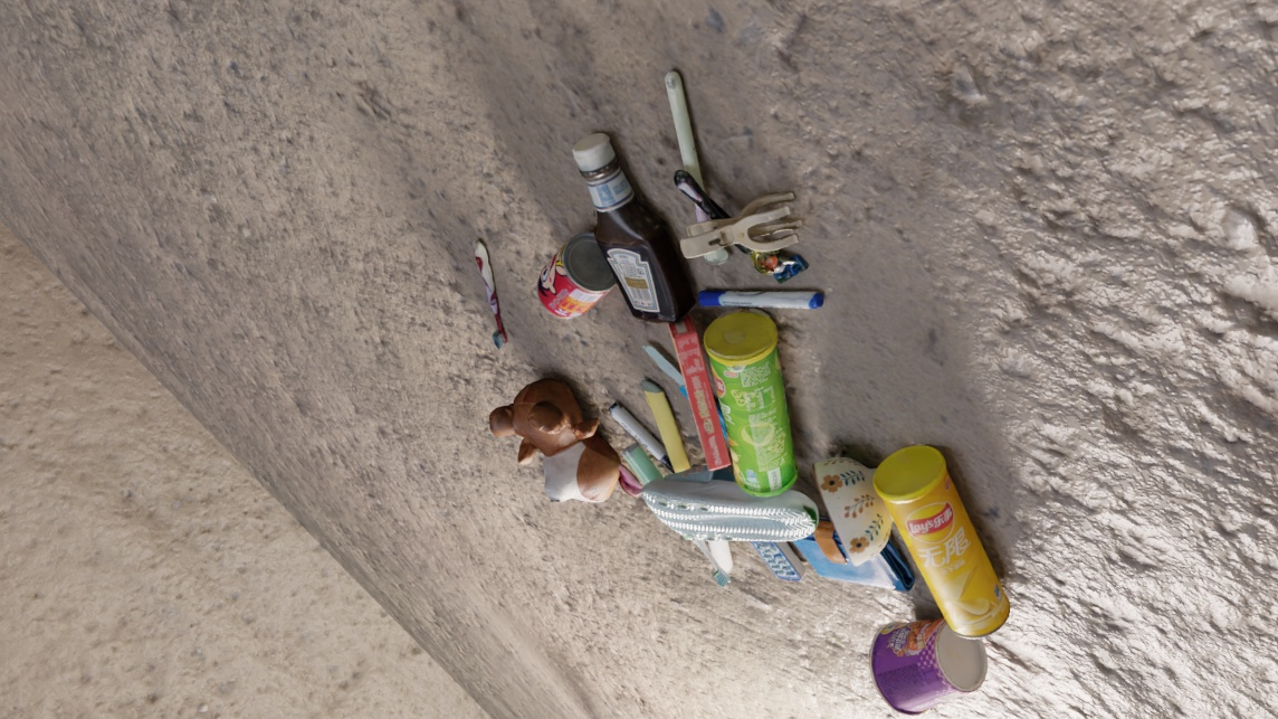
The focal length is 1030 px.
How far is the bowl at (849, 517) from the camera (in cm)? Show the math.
Edge pixels: (837, 456), (874, 556)
True size across the view: about 10.9 cm
Apparent size = sqrt((874 - 837)^2 + (556 - 456)^2) = 107 px
Depth = focal length * true size / apparent size = 1030 * 10.9 / 107 = 104.9 cm
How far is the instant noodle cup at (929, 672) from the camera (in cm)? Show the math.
Edge pixels: (870, 665), (987, 665)
True size across the view: about 13.4 cm
Apparent size = 987 - 870 = 117 px
Depth = focal length * true size / apparent size = 1030 * 13.4 / 117 = 118.0 cm
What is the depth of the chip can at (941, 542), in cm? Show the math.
Edge pixels: (899, 449), (991, 634)
True size across the view: about 20.6 cm
Apparent size = sqrt((991 - 899)^2 + (634 - 449)^2) = 207 px
Depth = focal length * true size / apparent size = 1030 * 20.6 / 207 = 102.5 cm
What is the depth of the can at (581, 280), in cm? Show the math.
Edge pixels: (543, 307), (602, 252)
True size across the view: about 8.4 cm
Apparent size = sqrt((602 - 543)^2 + (307 - 252)^2) = 81 px
Depth = focal length * true size / apparent size = 1030 * 8.4 / 81 = 106.8 cm
